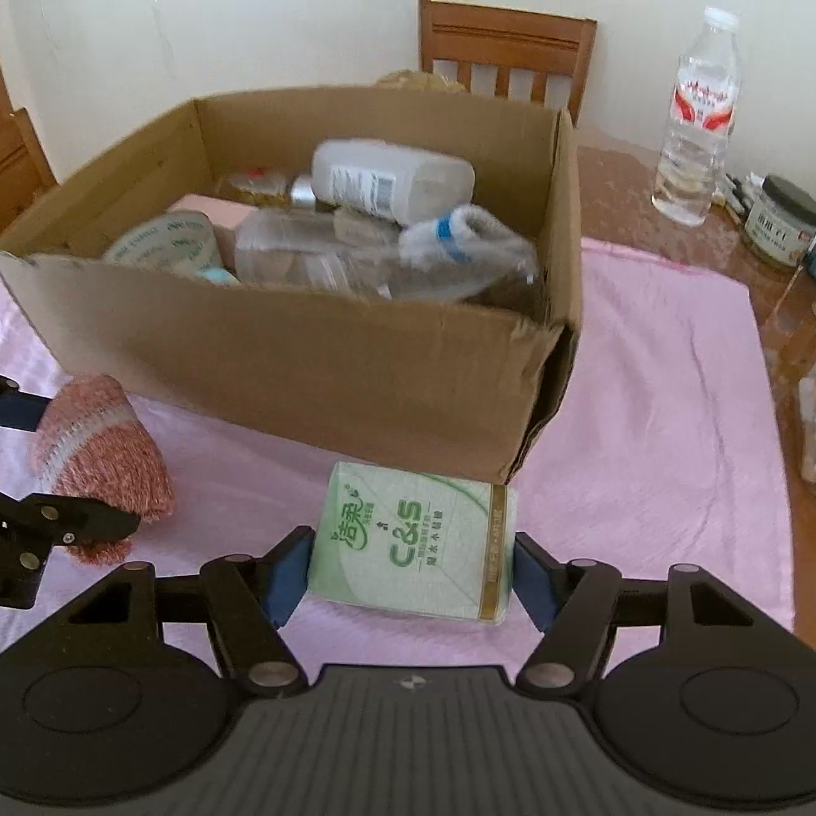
If this photo were cut into a left photo and a right photo, which one, right or left, would the dark-lidded jar mostly fit into?
Answer:
right
If this image had been mistakenly mirrored left-to-right, on which side of the green-and-white tissue pack would the dark-lidded jar appear, left or right?
Answer:
left
If a horizontal line swept down the image from its top edge, which would it touch first, the dark-lidded jar or the green-and-white tissue pack?
Answer:
the dark-lidded jar
